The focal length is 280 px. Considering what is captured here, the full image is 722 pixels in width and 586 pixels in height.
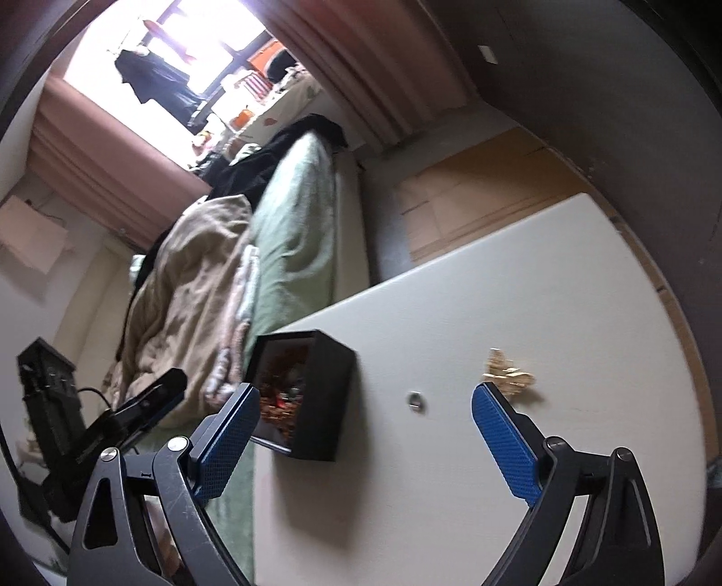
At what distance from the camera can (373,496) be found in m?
0.197

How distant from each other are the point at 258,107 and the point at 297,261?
189.8 centimetres

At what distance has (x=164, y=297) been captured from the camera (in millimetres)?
626

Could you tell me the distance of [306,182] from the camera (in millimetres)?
750

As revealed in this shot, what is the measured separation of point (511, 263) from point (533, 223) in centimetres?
5.0

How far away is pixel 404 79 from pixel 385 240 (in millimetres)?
888

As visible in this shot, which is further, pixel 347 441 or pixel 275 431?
pixel 275 431

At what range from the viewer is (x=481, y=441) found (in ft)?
0.571

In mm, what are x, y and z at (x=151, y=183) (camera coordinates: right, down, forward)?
(-1434, -851, 1312)

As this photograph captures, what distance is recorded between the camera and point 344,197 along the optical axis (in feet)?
3.104

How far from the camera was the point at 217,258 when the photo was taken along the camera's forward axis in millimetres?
565

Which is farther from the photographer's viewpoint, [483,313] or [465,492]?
[483,313]

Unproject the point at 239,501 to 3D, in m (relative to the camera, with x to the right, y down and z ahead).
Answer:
(-0.167, 0.256, 0.278)

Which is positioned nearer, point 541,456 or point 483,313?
point 541,456

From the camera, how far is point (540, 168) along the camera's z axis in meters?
0.753

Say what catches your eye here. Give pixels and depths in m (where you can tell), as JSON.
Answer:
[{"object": "small silver ring", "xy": [415, 400]}, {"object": "gold ornament", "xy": [508, 374], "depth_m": 0.180}, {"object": "table", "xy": [497, 293], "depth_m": 0.219}]

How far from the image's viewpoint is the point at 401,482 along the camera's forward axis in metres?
0.191

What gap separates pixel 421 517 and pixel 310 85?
1.687 metres
